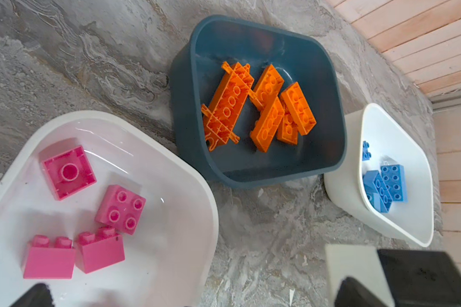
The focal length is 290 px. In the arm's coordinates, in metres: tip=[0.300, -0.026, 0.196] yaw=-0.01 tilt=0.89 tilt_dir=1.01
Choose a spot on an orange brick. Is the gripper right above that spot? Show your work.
Orange brick: at (292, 97)
Where the gripper would land: (80, 251)
Error right in the picture ~ 0.264 m
Error up in the picture ~ 0.168 m
Picture right, in the arm's axes = (cos(yaw), sin(yaw)) = (cos(-0.01), sin(-0.01)) = (1.000, -0.010)
Picture up, in the arm's axes = (-sin(yaw), cos(yaw)) = (0.010, 1.000)
Move = error right * picture right + error up * picture up = 0.264 * (1.000, -0.010) + 0.168 * (0.010, 1.000) = (0.266, 0.165) m
Target = tip + move = (0.300, -0.026) + (0.266, 0.165) = (0.566, 0.139) m
Distance to move = sqrt(0.266**2 + 0.165**2) = 0.313 m
Lined up (within 0.02 m)? 0.313 >= 0.02, so no
